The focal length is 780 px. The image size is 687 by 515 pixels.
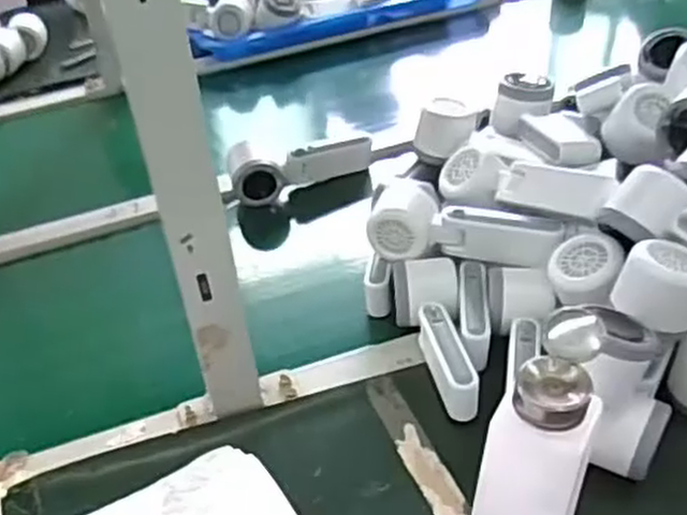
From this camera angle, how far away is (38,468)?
1.961ft

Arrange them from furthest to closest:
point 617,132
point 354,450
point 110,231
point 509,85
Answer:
point 110,231, point 509,85, point 617,132, point 354,450

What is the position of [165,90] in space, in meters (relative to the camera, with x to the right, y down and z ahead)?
(-0.102, -0.093, 0.455)

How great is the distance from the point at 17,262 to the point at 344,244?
0.389 meters

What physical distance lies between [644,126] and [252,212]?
40.8 cm

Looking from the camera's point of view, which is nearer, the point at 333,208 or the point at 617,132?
the point at 617,132

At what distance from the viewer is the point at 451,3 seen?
1277 mm

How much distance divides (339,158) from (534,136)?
0.748 ft

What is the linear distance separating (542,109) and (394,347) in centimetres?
30.6

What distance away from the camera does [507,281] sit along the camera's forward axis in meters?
0.662

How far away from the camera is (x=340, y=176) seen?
931 mm

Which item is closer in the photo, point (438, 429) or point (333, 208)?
point (438, 429)

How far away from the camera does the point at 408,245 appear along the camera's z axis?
69.7 cm

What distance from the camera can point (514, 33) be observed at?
1.387 meters

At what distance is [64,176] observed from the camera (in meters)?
1.107

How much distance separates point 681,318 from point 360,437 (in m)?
0.246

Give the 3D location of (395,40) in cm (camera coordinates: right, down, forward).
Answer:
(7.8, -33.0, 127.6)

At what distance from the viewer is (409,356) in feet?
2.202

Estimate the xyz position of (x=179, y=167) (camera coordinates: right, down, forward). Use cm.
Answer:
(-10.1, -5.3, 48.5)

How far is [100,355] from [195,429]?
1.412 feet

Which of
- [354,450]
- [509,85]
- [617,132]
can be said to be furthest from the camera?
[509,85]

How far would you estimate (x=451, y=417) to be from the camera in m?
0.608

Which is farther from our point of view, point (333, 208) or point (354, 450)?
point (333, 208)
